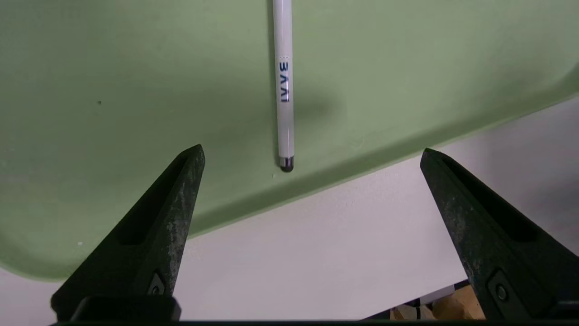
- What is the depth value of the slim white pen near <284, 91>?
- 0.150 meters
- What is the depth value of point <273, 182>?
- 0.179 meters
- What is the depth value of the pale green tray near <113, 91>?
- 0.145 meters
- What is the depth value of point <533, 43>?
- 0.173 meters
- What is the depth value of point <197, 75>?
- 0.149 meters
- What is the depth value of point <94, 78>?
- 0.141 meters
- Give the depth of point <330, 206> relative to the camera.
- 0.196 meters
